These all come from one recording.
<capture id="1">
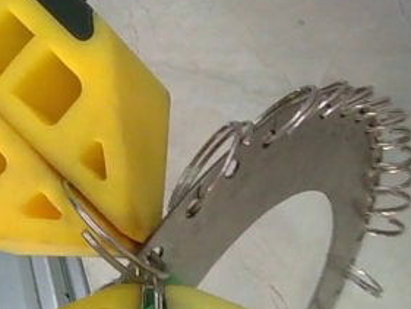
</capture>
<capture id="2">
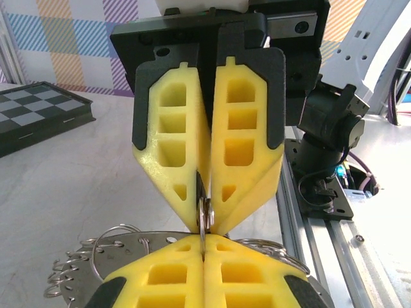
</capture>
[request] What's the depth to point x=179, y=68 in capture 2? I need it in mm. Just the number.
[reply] 104
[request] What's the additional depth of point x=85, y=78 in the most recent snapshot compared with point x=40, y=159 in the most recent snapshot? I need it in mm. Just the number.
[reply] 313
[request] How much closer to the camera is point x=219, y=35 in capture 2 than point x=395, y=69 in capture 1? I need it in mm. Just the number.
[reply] 198
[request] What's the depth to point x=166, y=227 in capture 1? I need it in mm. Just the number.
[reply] 105
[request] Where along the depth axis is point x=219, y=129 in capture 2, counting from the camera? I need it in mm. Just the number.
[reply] 92
